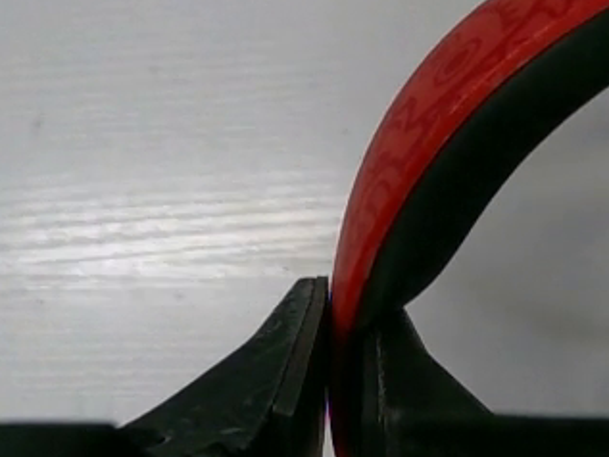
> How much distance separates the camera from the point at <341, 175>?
29.4 centimeters
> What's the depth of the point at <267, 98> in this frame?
29.7 centimeters
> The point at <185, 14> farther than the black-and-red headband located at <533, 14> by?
19.1 centimeters
